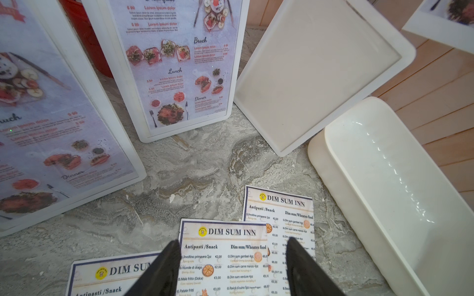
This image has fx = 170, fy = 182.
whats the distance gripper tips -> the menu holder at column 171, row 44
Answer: 7.9 inches
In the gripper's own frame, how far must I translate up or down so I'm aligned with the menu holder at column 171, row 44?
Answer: 4.1 inches up
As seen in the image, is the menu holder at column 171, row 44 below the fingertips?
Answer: no
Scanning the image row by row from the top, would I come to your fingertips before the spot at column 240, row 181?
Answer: no
